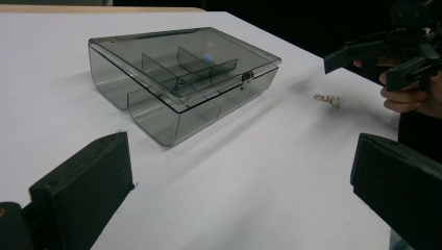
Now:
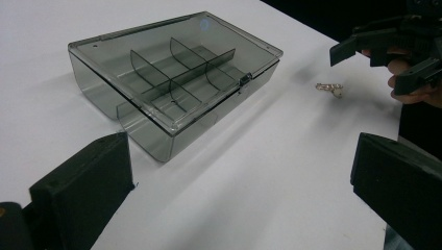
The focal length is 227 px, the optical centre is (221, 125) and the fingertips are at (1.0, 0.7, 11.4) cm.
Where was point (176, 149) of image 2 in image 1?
[181, 133]
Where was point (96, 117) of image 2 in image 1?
[107, 107]
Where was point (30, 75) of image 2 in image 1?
[50, 71]
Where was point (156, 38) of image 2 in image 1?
[166, 47]
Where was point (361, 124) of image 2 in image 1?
[358, 130]
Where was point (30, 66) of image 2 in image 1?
[51, 64]
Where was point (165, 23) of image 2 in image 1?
[174, 33]
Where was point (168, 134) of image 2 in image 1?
[175, 112]
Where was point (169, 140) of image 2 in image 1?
[176, 119]
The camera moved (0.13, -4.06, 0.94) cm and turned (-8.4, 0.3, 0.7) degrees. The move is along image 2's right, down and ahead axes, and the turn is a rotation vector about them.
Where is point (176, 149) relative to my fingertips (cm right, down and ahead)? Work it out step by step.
Same point in image 1: (181, 133)
Lens distortion: small
Corrected for the turn = (181, 133) rotated by (8.4, -0.3, -0.7) degrees = (179, 100)
Shift in y = 100 − 149 = -49 px
Pixels from centre = 100 − 125 = -25 px
Depth = (focal length × move down − pixels from centre × move ahead) / shift = (227 × (-4.06) − (-25) × 0.94) / (-49) = (-921.62 − (-23.5)) / (-49) = -898.12 / (-49) = 18.3 cm
Right of the camera = (x − centre x) × depth / focal length = (176 − 221) × 18.3 / 227 = -3.6 cm
Down from the camera = (y − centre y) × depth / focal length = (149 − 125) × 18.3 / 227 = 1.9 cm
From the fingertips = (right, down, depth) − fingertips = (-3.6, 1.9, 18.3) − (1.0, 0.7, 11.4) = (-4.6, 1.2, 6.9) cm
Between the fingers? no
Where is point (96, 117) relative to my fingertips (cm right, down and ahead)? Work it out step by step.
Same point in image 1: (107, 107)
Lens distortion: small
Corrected for the turn = (107, 107) rotated by (8.4, -0.3, -0.7) degrees = (103, 74)
Shift in y = 74 − 117 = -43 px
Pixels from centre = 74 − 125 = -51 px
Depth = (focal length × move down − pixels from centre × move ahead) / shift = (227 × (-4.06) − (-51) × 0.94) / (-43) = (-921.62 − (-47.94)) / (-43) = -873.68 / (-43) = 20.3 cm
Right of the camera = (x − centre x) × depth / focal length = (96 − 221) × 20.3 / 227 = -11.2 cm
Down from the camera = (y − centre y) × depth / focal length = (117 − 125) × 20.3 / 227 = -0.7 cm
From the fingertips = (right, down, depth) − fingertips = (-11.2, -0.7, 20.3) − (1.0, 0.7, 11.4) = (-12.2, -1.4, 8.9) cm
Between the fingers? no
